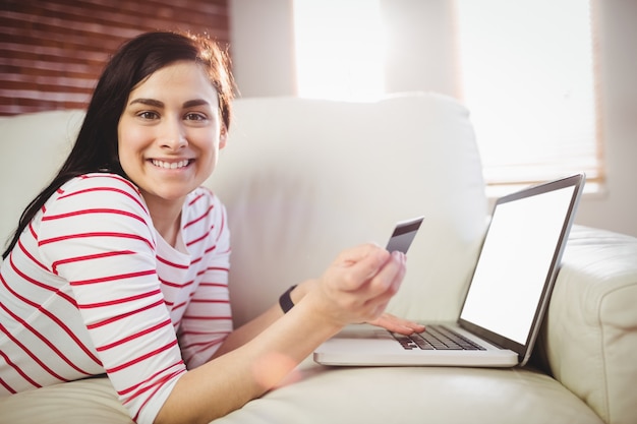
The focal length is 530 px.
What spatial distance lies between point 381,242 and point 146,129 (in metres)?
0.55

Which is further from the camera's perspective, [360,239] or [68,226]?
[360,239]

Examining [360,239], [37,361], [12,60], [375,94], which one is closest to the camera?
[37,361]

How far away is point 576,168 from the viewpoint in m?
2.67

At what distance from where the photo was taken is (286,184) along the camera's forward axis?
1.21 m

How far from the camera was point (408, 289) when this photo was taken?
3.72ft

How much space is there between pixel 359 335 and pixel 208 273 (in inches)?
14.0

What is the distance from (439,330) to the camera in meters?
0.99

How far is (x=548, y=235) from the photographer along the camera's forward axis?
0.83 metres

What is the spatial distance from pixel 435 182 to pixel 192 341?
63 cm

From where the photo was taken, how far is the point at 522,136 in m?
2.76

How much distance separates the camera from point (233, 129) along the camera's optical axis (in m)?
1.25

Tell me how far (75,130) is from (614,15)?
2518 millimetres

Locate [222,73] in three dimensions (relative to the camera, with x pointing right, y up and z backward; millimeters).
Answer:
(-193, 278, -1057)

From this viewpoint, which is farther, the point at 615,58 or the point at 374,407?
the point at 615,58

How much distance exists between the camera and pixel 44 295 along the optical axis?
854 millimetres

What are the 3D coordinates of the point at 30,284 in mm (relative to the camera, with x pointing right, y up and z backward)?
(-463, -116, -843)

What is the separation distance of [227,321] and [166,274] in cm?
25

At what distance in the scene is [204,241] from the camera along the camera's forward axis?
1.07 m

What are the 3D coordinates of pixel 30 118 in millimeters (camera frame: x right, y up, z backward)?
(-717, 233, -1306)

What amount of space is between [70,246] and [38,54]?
2.30 metres

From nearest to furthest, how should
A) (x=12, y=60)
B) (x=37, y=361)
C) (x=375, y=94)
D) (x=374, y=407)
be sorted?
1. (x=374, y=407)
2. (x=37, y=361)
3. (x=12, y=60)
4. (x=375, y=94)
